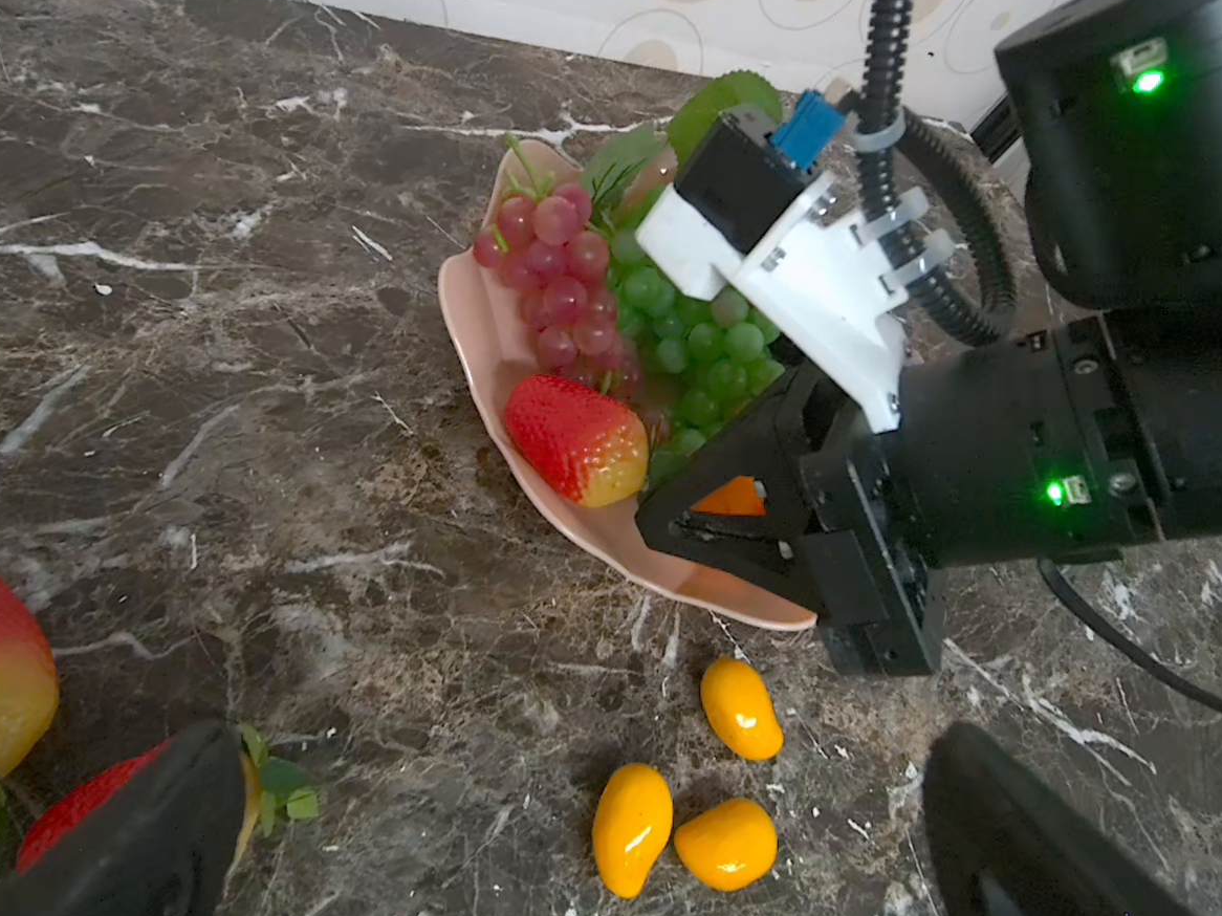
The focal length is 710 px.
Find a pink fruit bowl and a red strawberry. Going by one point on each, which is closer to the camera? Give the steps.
Pink fruit bowl: pixel (481, 306), depth ≈ 30.9 cm
Red strawberry: pixel (572, 429), depth ≈ 26.2 cm
Depths: 26.2 < 30.9
Answer: red strawberry
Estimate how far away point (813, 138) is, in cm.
19.4
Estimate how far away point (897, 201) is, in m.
0.195
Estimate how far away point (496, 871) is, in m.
0.243
